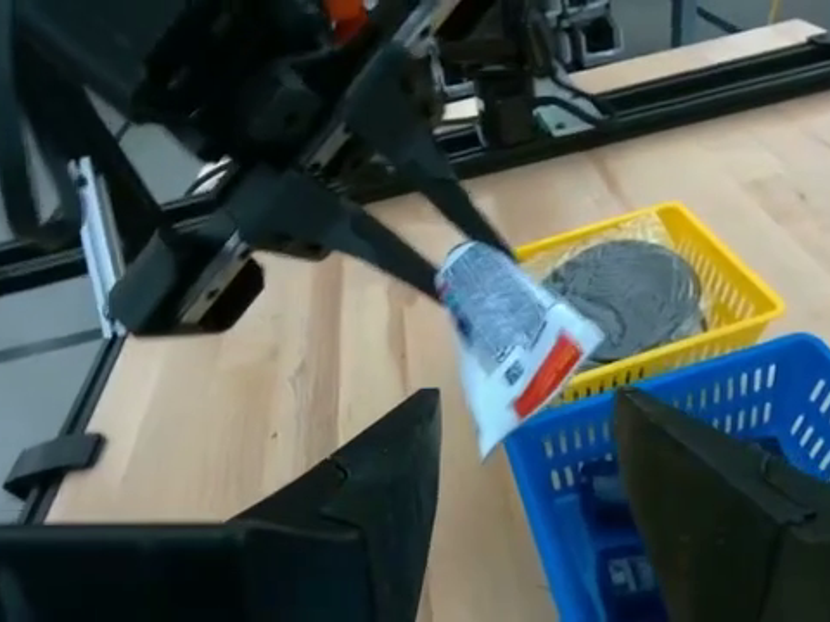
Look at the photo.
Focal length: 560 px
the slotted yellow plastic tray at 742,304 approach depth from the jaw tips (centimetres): 18.4
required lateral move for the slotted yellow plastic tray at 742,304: right
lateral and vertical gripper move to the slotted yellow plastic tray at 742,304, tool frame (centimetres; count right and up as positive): 13.3, -4.3
